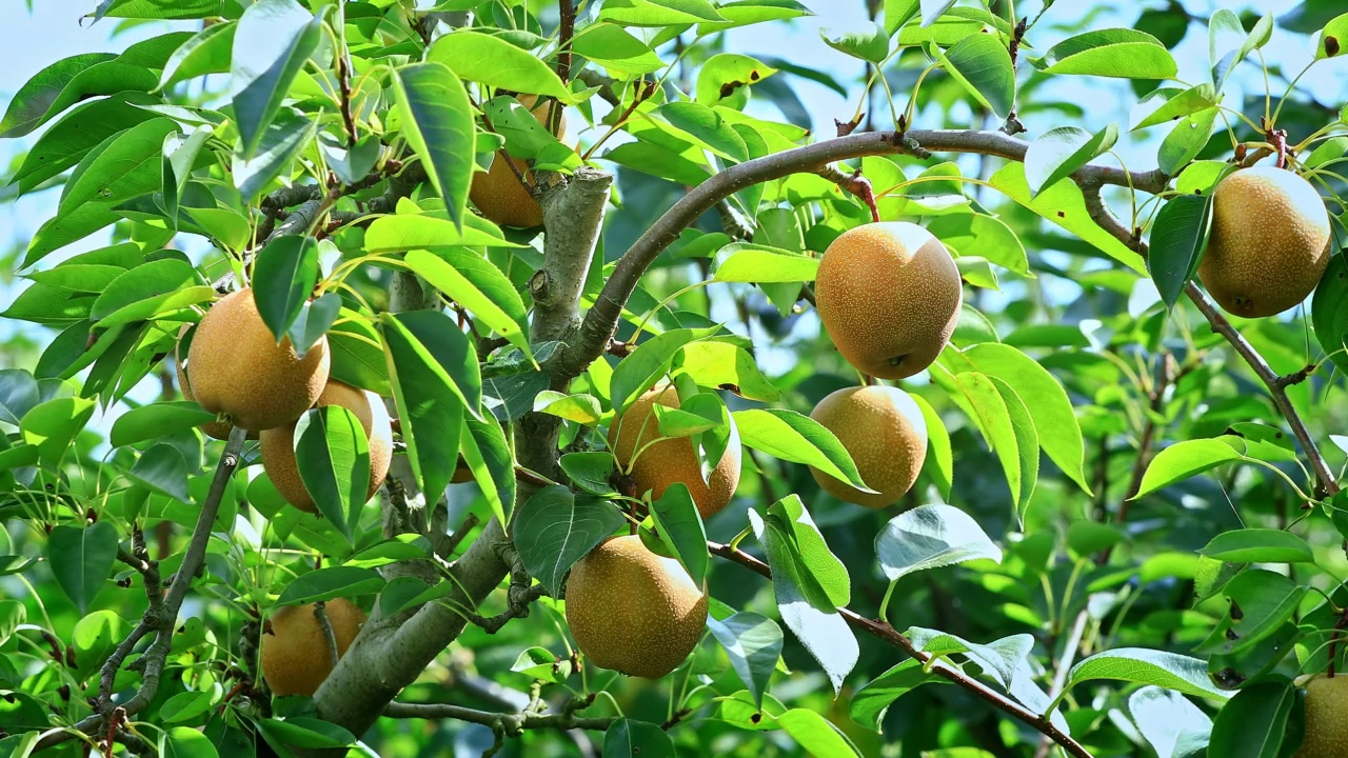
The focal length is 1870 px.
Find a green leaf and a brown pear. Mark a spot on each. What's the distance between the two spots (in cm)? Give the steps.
Green leaf: at (803, 607), depth ≈ 96.5 cm
Brown pear: at (1265, 241), depth ≈ 96.4 cm
Offset across the image ≈ 30.4 cm
Depth offset = 96.5 - 96.4 = 0.1 cm
Straight-line distance = sqrt(offset across the image^2 + depth offset^2) = sqrt(30.4^2 + 0.1^2) = 30.4 cm
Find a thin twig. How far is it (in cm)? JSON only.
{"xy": [158, 613], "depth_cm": 103.2}
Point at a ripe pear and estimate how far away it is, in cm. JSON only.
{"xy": [889, 297], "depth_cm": 99.3}
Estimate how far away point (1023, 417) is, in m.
1.091
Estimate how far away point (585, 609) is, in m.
0.996
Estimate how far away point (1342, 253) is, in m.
1.013
